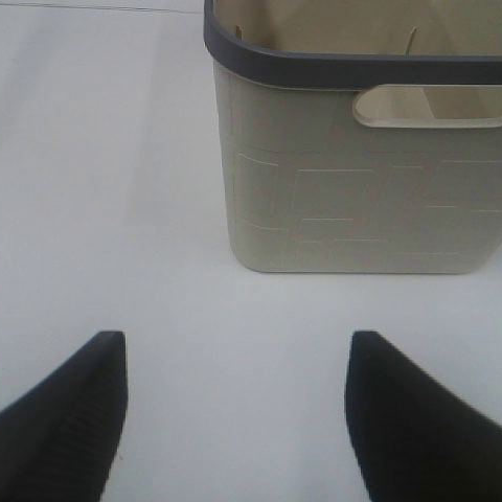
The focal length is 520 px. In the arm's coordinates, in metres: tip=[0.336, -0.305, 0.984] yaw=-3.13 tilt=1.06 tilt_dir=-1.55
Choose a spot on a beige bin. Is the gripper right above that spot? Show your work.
Beige bin: pixel (372, 178)
Where the gripper would land: below the image
Offset right in the image ≈ 0.076 m
Offset up in the image ≈ 0.149 m
Image right, in the arm's axes = (cos(yaw), sin(yaw)) = (cos(-3.13), sin(-3.13)) = (-1.000, -0.012)
Image up, in the arm's axes = (-sin(yaw), cos(yaw)) = (0.012, -1.000)
Move = offset right * image right + offset up * image up = 0.076 * (-1.000, -0.012) + 0.149 * (0.012, -1.000) = (-0.074, -0.150) m
Goal = tip + move = (0.336, -0.305) + (-0.074, -0.150) = (0.262, -0.455) m
Distance to move = sqrt((-0.074)^2 + (-0.150)^2) = 0.167 m
Lined up (within 0.02 m)? 0.167 >= 0.02, so no
